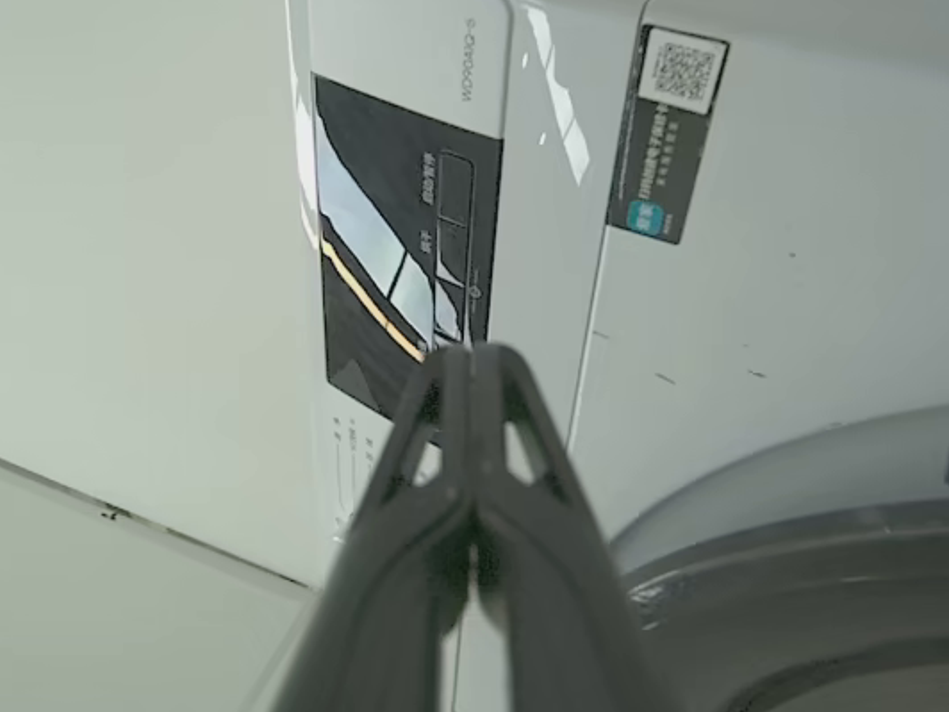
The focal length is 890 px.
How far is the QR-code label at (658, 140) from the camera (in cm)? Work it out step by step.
Real size: about 6.7 cm
Endpoints: (635, 233), (686, 32)
Apparent size = sqrt((686 - 635)^2 + (233 - 32)^2) = 207 px
Depth = focal length * real size / apparent size = 890 * 6.7 / 207 = 28.8 cm
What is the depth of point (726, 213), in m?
0.285
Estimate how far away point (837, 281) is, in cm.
28.0
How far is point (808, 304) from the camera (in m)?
0.289
